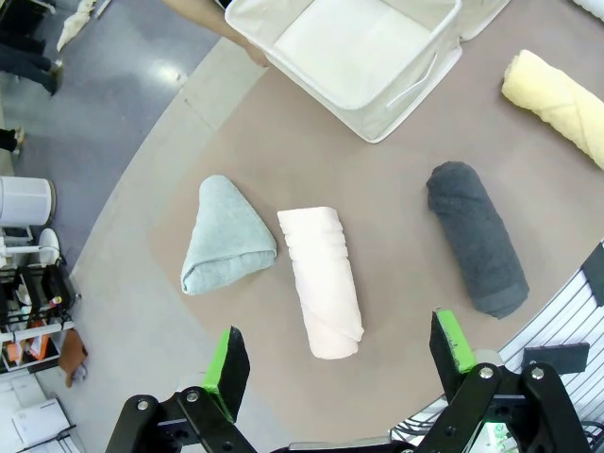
1. Any idea how wide the pink roll near (322, 281) is, in cm?
8.1
2. How much length does the pink roll near (322, 281) have, in cm?
21.5
3. Let me know the depth of the grey roll near (476, 235). Report lengths in cm.
38.3
4. From the camera's point of view, is the yellow roll near (557, 94) or the table near (377, 185) farther away?
table
